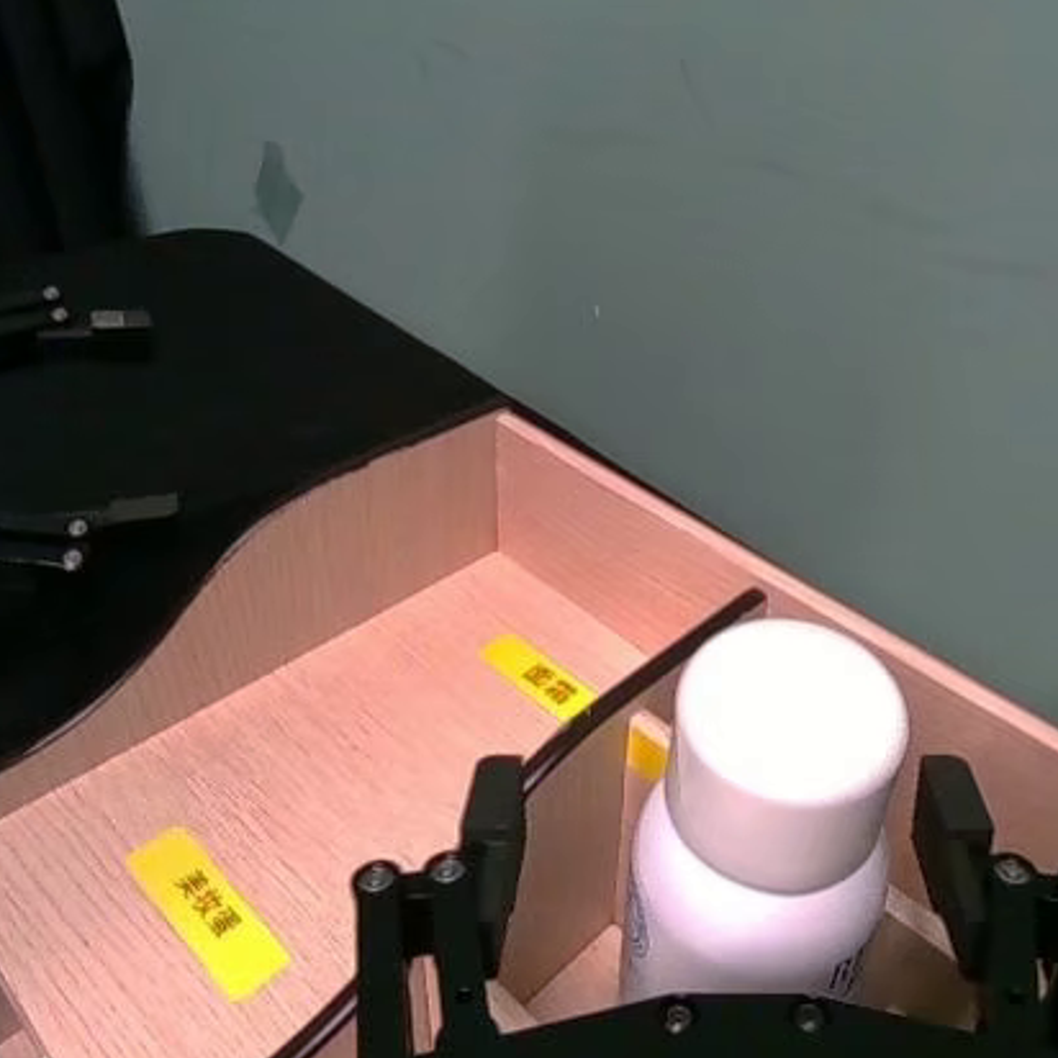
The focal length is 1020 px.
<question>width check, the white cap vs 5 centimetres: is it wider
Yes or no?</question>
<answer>No.</answer>
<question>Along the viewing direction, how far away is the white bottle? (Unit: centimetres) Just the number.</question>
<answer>15</answer>
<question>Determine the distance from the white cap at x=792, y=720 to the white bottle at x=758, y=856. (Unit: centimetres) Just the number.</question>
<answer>2</answer>
